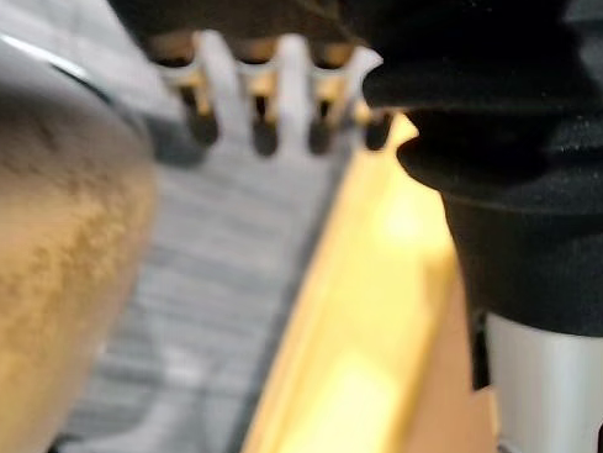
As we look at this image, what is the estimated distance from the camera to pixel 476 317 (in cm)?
7.3

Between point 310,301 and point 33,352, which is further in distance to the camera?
point 310,301

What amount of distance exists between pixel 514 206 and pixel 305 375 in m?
0.40

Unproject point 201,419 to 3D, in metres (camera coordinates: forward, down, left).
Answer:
(0.555, 0.291, 0.151)

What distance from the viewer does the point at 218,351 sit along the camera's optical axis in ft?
1.82

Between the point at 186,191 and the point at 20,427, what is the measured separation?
46.3 centimetres

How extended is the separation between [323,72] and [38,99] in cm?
8.4

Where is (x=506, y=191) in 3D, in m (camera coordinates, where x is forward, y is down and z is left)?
(0.054, -0.005, -0.028)

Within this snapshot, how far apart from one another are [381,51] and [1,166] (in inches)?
2.89

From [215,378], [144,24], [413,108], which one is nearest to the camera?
[413,108]

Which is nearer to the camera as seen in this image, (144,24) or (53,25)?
(144,24)

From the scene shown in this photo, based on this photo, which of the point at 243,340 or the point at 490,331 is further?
the point at 243,340

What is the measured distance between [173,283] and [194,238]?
0.07 meters

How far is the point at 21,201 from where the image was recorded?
69mm

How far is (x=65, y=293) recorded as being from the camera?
8.0cm

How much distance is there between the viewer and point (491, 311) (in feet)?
0.23

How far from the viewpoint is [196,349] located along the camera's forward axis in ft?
1.78

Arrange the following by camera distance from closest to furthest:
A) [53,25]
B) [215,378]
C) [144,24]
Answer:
[144,24], [53,25], [215,378]

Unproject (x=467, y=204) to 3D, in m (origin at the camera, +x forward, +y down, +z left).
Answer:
(0.063, -0.004, -0.027)

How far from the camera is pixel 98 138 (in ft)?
0.37

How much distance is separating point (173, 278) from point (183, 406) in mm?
195

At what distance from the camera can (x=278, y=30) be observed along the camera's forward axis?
0.315 feet

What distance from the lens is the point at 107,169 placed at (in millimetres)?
108
